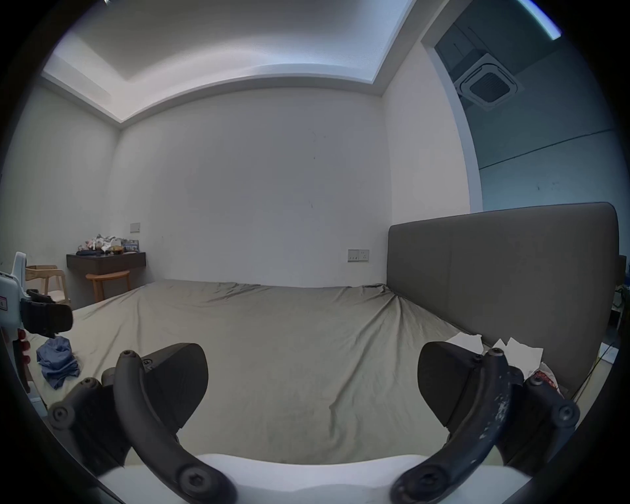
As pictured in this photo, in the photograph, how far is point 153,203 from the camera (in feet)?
4.327

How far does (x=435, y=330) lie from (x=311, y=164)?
1.404 metres

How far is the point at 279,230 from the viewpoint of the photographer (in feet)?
4.669

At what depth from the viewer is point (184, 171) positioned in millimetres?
1328

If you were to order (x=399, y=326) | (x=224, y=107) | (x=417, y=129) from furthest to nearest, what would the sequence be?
(x=224, y=107)
(x=417, y=129)
(x=399, y=326)

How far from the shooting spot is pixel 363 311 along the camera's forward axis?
3.099 feet

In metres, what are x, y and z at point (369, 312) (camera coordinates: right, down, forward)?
(0.284, 0.319, 0.925)

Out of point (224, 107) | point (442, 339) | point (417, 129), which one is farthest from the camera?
point (224, 107)

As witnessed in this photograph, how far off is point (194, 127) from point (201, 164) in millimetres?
469

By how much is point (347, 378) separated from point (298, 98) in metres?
2.016

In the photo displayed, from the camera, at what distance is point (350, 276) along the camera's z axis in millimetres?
1480

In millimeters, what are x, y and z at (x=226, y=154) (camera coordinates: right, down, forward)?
(-762, -835, 1351)

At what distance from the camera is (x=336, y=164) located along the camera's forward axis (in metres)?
1.423

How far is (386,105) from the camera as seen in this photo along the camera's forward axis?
135.4cm

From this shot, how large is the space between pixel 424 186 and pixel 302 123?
1128 mm

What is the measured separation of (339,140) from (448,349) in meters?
1.682

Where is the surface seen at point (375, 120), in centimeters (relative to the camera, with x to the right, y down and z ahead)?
(57.2, -123.6, 141.8)

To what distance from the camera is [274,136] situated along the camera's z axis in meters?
1.372

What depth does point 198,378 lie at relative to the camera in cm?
6.4

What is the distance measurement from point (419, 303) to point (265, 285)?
1.112m

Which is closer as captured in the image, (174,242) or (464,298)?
(464,298)

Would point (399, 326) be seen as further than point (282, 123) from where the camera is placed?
No

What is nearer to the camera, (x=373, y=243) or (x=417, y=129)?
(x=417, y=129)
